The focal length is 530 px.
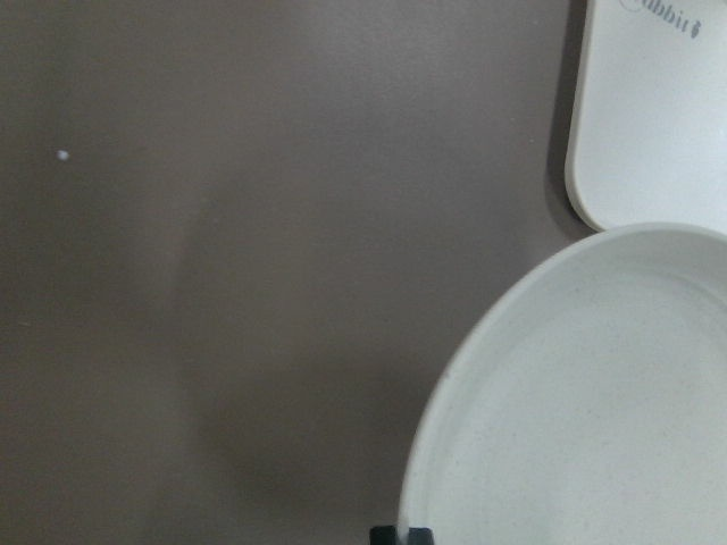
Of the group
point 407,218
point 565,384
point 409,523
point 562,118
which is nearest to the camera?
point 409,523

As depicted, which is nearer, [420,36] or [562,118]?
[420,36]

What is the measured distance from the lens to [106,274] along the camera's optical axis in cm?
21.3

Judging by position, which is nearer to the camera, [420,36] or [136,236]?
[136,236]

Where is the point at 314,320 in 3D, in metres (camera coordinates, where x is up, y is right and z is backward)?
(-0.021, -0.024, -0.249)

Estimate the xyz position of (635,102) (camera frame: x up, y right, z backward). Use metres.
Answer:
(0.115, 0.181, -0.351)

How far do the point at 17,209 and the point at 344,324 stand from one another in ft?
0.470

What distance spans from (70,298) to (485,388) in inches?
6.39

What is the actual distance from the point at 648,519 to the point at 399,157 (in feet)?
0.636

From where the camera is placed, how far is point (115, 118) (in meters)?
0.218

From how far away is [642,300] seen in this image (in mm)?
204

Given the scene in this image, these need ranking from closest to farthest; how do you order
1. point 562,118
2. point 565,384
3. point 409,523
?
1. point 409,523
2. point 565,384
3. point 562,118

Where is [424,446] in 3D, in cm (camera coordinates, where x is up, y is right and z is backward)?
(-5.5, 1.9, -17.1)

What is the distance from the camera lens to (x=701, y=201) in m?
0.374

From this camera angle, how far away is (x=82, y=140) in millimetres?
212

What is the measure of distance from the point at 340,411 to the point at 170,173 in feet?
0.435

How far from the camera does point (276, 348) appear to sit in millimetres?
241

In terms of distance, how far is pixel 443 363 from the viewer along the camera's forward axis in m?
0.278

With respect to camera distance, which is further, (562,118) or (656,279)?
(562,118)

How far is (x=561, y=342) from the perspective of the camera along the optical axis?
0.645 feet

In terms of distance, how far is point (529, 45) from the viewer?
0.318 metres

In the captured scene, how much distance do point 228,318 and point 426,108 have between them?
152 mm

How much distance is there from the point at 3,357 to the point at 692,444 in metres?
0.268
